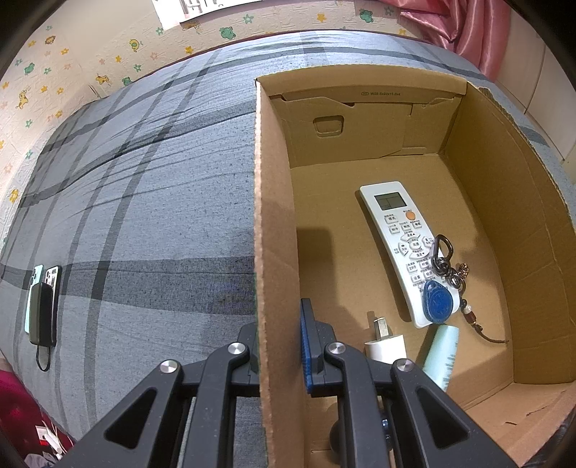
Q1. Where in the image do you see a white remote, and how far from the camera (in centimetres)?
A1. 403,244, 15.9cm

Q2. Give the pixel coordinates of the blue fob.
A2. 437,301

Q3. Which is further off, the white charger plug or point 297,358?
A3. the white charger plug

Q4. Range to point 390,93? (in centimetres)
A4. 15.0cm

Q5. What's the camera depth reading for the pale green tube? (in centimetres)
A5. 11.9cm

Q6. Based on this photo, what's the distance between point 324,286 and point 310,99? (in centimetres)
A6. 16.3cm

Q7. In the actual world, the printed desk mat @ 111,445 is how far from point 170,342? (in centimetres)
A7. not in this picture

